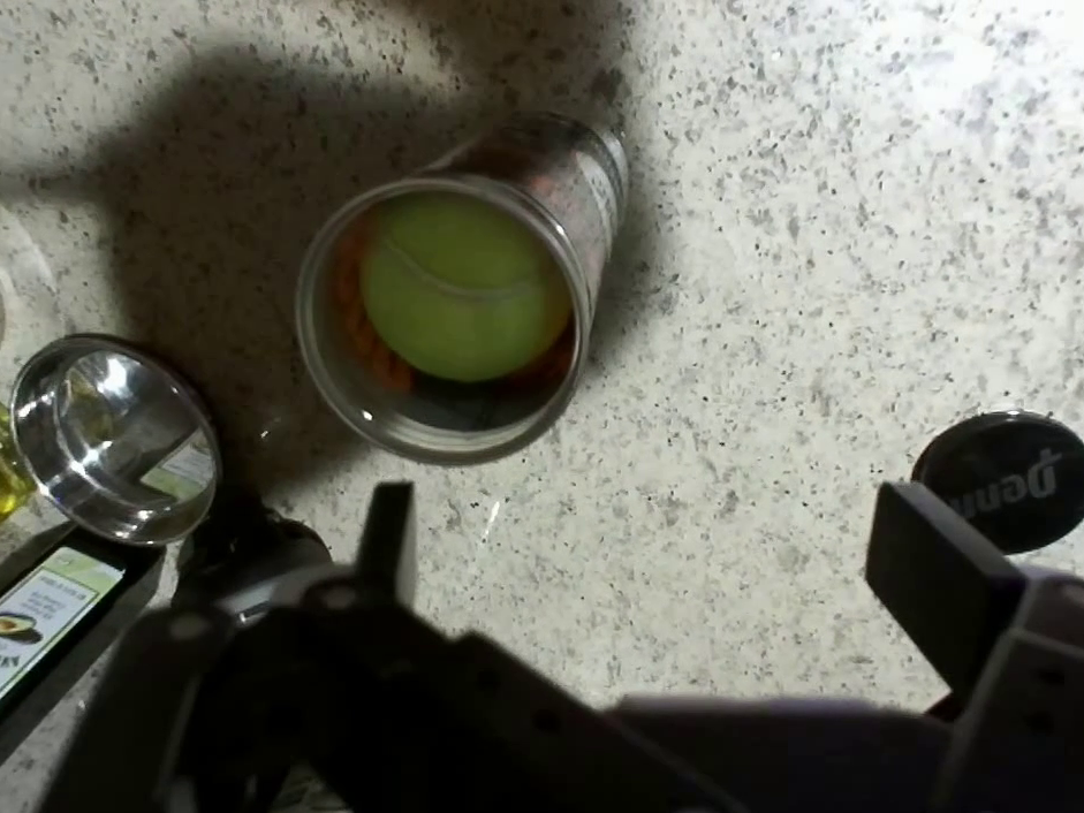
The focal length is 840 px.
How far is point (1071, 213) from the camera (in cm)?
36.2
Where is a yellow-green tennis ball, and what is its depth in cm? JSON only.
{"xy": [462, 287], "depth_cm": 22.7}
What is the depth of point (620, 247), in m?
0.41
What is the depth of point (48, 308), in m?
0.49
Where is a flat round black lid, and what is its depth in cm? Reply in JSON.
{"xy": [1010, 478], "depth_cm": 40.7}
